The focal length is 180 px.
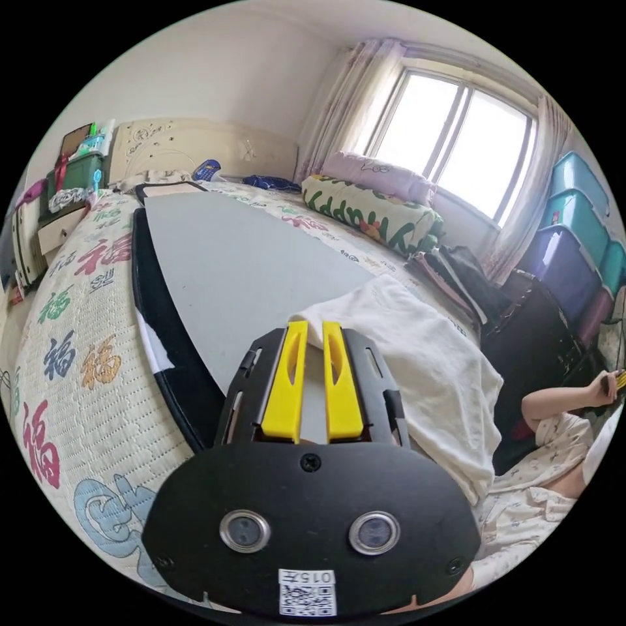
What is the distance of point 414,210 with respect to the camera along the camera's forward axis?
872mm

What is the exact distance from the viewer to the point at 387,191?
0.98 m

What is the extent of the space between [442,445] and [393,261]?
2.615ft

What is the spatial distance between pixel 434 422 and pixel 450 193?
191.8 centimetres

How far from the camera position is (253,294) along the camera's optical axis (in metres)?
0.29

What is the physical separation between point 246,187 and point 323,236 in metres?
1.20

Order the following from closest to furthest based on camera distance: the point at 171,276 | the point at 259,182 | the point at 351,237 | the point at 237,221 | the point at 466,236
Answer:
the point at 171,276 < the point at 237,221 < the point at 351,237 < the point at 466,236 < the point at 259,182

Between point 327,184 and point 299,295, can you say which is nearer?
point 299,295

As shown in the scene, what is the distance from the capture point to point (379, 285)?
0.38m

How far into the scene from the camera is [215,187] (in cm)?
105.4

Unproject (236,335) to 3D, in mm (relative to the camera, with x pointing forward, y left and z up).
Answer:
(224, 104, -21)

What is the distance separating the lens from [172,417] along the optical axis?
0.438 ft

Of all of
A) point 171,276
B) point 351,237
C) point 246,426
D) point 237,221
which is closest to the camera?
point 246,426

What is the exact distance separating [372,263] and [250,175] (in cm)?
202.8

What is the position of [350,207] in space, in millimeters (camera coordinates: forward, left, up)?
(1055, -223, 733)

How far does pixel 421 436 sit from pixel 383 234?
109.1 cm

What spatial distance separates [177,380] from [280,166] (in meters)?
2.63

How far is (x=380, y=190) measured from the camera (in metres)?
1.01

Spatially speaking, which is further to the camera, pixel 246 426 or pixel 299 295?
pixel 299 295

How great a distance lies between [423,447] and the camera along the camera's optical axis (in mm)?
171

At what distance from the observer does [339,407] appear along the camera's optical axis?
0.226 feet

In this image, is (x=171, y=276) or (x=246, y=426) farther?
(x=171, y=276)

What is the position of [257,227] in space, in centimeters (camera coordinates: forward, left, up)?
(54.0, 19.5, 30.0)
